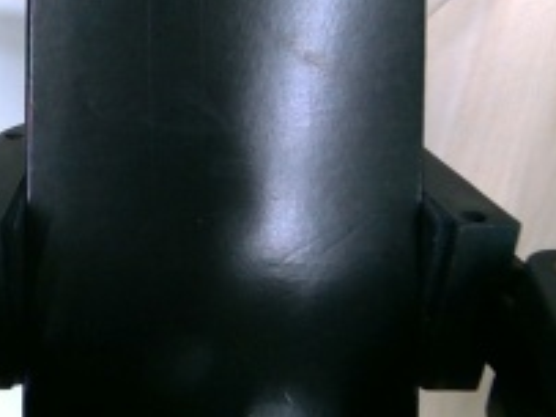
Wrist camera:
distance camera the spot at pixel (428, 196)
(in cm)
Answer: That's 9.0 centimeters.
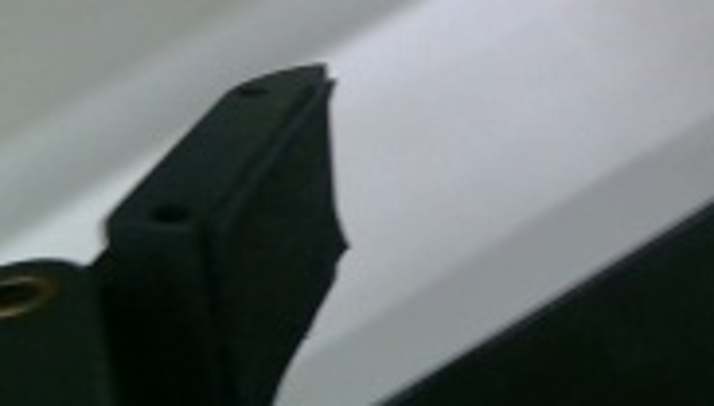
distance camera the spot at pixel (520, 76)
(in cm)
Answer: That's 20.3 centimeters.
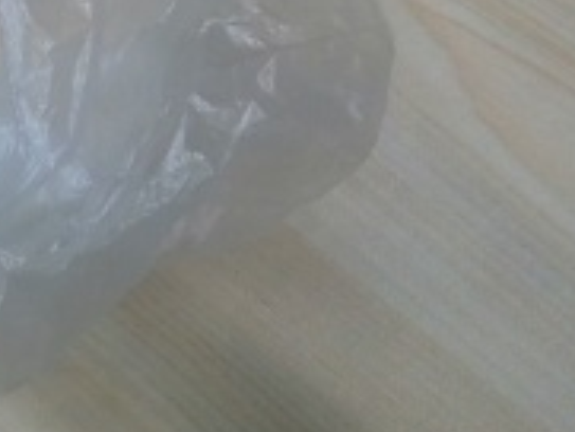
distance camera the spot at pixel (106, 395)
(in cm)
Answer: That's 15.1 centimeters.
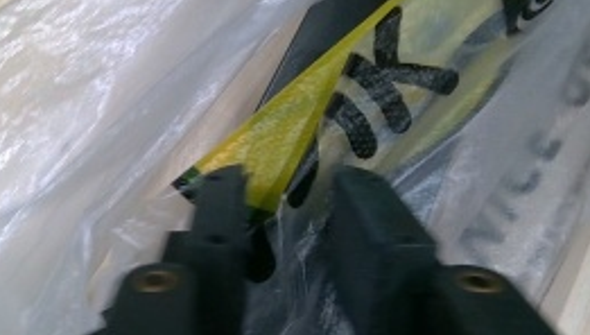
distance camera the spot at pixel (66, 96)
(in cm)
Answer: That's 18.6 centimeters.
